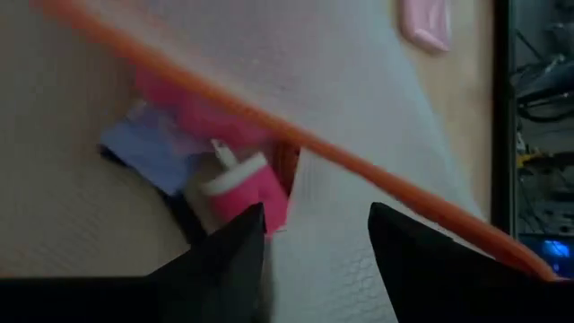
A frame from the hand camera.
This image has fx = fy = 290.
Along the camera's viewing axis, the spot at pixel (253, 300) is 83 millimetres out.
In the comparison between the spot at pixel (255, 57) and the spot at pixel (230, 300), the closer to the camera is the spot at pixel (230, 300).
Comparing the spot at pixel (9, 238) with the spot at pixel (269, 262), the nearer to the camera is the spot at pixel (9, 238).
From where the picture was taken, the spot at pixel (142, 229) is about 146 millimetres away.
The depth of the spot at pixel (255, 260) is 84 millimetres.
